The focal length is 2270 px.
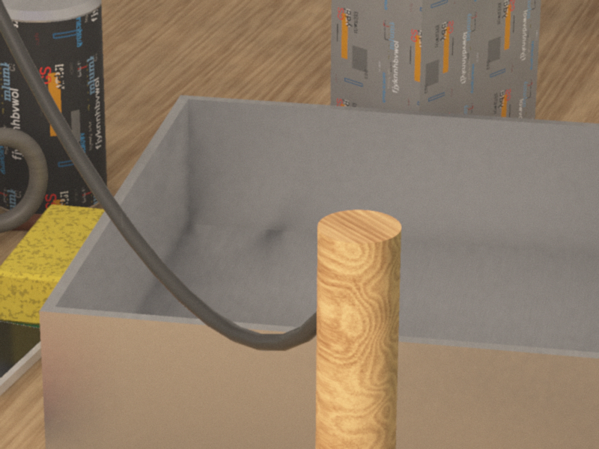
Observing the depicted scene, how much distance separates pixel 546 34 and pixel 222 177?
39.9cm

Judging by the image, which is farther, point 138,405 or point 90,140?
point 90,140

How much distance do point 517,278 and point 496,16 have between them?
165mm

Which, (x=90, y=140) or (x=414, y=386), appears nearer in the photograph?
(x=414, y=386)

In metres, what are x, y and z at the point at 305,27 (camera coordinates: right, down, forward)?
(0.004, -0.137, 1.572)

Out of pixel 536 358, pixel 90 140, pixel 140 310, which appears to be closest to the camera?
pixel 536 358

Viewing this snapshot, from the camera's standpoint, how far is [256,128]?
1223mm

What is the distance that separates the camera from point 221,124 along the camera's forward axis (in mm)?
1226

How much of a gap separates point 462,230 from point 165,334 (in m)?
0.292

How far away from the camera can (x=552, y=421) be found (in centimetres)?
96.0

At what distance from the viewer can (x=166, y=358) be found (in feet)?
3.218

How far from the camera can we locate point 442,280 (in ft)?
3.891

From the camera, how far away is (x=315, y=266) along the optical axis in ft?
3.945

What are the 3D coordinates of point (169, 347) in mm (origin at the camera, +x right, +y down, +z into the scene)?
(-56, 53, 979)

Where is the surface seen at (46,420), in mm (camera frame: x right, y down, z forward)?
(-112, 87, 1004)

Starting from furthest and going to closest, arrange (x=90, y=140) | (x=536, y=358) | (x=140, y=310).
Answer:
(x=90, y=140) → (x=140, y=310) → (x=536, y=358)

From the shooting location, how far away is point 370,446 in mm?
672

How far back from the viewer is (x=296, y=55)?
151.9 centimetres

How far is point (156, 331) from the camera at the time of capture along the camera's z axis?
0.977 meters

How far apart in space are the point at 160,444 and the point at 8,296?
0.162 m

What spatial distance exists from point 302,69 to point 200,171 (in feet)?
0.883

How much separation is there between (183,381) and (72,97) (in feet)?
0.972

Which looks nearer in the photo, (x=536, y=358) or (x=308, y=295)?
(x=536, y=358)
